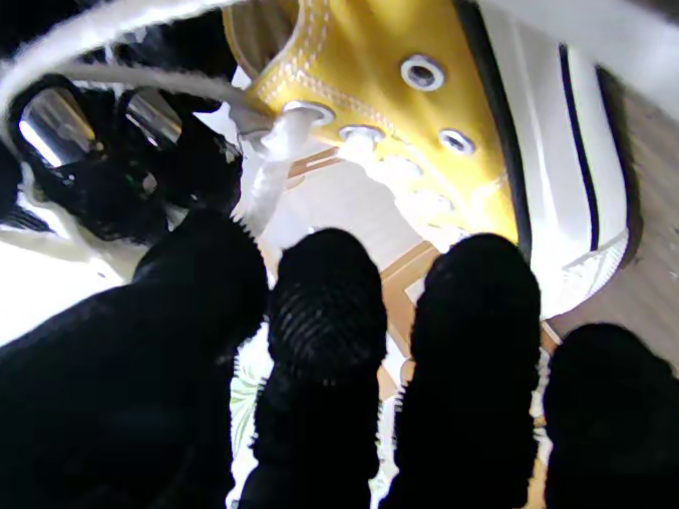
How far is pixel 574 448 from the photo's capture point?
9.0 cm

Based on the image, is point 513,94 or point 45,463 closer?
point 45,463

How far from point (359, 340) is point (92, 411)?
1.83 inches

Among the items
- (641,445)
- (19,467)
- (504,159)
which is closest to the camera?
(19,467)

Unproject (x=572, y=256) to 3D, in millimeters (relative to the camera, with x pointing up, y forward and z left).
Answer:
(0, 157, -64)

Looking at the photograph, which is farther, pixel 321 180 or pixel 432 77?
pixel 321 180

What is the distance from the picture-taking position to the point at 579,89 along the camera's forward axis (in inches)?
4.90

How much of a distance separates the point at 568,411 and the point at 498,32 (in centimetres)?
6.8

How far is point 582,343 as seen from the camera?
0.319 feet

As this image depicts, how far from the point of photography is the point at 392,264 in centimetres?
47.6

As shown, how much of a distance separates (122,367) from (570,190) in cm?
11.5

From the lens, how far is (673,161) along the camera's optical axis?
126 mm

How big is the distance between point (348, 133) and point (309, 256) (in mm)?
40

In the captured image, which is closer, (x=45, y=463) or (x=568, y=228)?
(x=45, y=463)

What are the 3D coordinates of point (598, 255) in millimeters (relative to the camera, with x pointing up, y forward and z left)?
(0, 162, -74)

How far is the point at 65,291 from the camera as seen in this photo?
0.56 meters

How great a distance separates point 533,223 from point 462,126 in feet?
0.12

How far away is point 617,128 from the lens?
139 mm

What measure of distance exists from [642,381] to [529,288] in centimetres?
2.3

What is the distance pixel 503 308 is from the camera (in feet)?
0.31

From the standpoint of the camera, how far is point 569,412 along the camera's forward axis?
0.09 metres

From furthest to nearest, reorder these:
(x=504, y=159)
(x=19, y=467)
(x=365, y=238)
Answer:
(x=365, y=238) → (x=504, y=159) → (x=19, y=467)

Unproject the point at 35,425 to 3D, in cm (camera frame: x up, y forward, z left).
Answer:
(-1.9, 5.8, 3.4)
